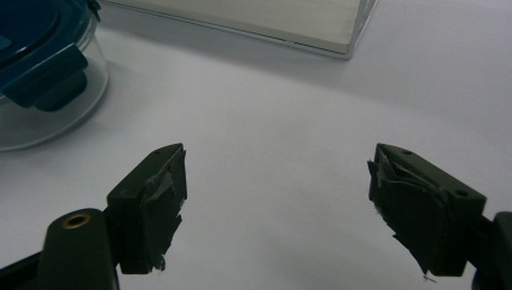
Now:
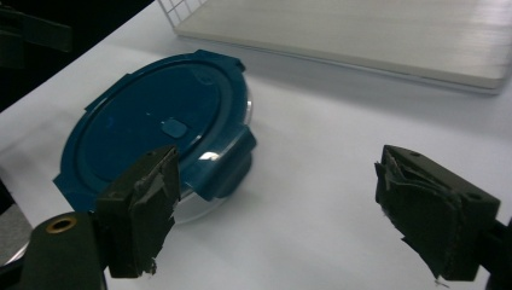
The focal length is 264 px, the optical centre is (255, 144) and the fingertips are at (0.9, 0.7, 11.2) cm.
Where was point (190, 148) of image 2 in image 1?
[11, 58]
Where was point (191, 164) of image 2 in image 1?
[8, 70]
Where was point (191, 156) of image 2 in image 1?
[11, 65]
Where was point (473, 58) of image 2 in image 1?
[332, 28]
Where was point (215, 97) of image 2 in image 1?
[52, 20]
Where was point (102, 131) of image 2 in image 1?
out of view
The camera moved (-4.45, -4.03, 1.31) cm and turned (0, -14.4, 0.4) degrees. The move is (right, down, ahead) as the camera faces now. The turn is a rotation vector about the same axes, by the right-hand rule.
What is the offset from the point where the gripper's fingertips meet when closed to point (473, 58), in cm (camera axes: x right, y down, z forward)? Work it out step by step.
Same point in image 1: (332, 28)
Lens distortion: small
Corrected for the turn = (332, 28) rotated by (0, 14.4, -0.4) degrees = (411, 14)
Parallax in x = 411 − 473 = -62 px
Pixels from centre = 411 − 255 = 156 px
Depth = (focal length × move right − pixels from centre × move ahead) ÷ parallax = (264 × (-4.45) − 156 × 1.31) ÷ (-62) = (-1174.8 − 204.36) ÷ (-62) = -1379.16 ÷ (-62) = 22.2 cm
Right of the camera ≈ 18.6 cm
Down from the camera ≈ -7.3 cm
Offset = (right, down, depth) − fingertips = (18.6, -7.3, 22.2) − (0.9, 0.7, 11.2) = (17.7, -8.0, 11.0) cm
Would the fingertips close on that exact spot? no
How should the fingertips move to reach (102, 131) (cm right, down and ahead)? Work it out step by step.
Same point in image 1: out of view, so can't triangulate
Estimated depth ≈ 19.7 cm
Right of the camera ≈ -11.6 cm
Down from the camera ≈ -1.0 cm
Offset = (right, down, depth) − fingertips = (-11.6, -1.0, 19.7) − (0.9, 0.7, 11.2) = (-12.5, -1.7, 8.5) cm
Would the fingertips close on that exact spot? no
